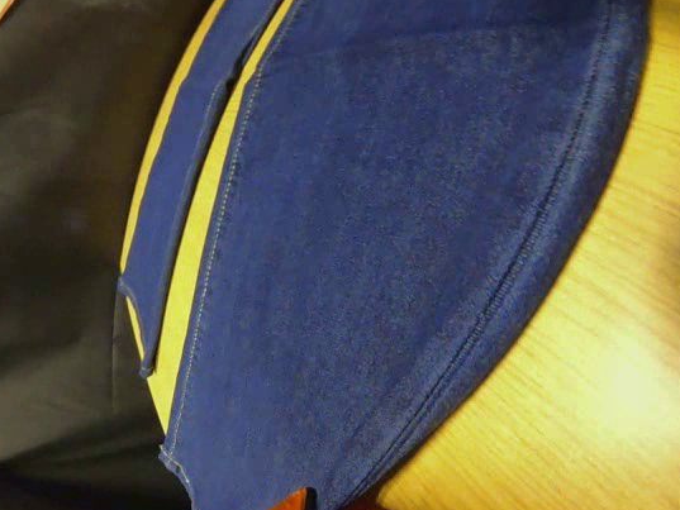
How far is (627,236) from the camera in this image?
0.073 meters

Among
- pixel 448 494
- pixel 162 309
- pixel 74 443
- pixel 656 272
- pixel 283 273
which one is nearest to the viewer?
pixel 656 272

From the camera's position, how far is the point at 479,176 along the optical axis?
0.103m

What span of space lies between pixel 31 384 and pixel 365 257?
2.031 ft

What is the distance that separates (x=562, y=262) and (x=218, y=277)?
0.588 feet

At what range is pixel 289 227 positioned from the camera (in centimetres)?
17.0

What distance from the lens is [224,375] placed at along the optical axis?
0.199 metres

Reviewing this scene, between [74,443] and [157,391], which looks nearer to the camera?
[157,391]

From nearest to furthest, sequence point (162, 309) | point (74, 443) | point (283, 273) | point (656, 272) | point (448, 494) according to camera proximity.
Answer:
point (656, 272) < point (448, 494) < point (283, 273) < point (162, 309) < point (74, 443)

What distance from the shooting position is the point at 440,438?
0.329 ft

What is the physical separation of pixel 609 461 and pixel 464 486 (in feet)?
0.142

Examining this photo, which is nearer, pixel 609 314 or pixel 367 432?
pixel 609 314

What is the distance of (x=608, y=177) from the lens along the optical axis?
0.256 feet

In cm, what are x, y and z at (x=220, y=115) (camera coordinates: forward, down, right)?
(29.2, -12.7, -9.0)

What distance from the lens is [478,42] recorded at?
10.7 centimetres

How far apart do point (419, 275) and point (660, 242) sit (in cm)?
6.6

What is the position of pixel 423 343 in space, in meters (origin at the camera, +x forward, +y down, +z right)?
(0.108, 0.027, 0.023)

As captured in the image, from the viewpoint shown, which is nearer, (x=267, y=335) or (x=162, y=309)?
(x=267, y=335)

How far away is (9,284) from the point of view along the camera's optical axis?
0.418 meters

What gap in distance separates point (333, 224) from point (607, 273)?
0.311 ft

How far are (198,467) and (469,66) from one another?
0.928 ft

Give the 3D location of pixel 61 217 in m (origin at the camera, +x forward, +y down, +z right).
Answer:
(0.449, -0.078, -0.366)

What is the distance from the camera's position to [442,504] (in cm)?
9.3
